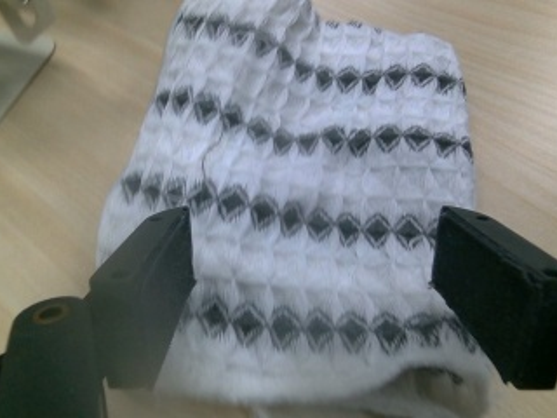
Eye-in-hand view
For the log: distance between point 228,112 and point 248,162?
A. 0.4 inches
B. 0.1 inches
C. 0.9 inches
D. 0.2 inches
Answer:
C
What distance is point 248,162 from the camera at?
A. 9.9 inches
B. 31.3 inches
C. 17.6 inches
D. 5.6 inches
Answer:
D
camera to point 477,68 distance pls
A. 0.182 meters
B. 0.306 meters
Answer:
A
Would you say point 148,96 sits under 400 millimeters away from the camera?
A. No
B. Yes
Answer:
B
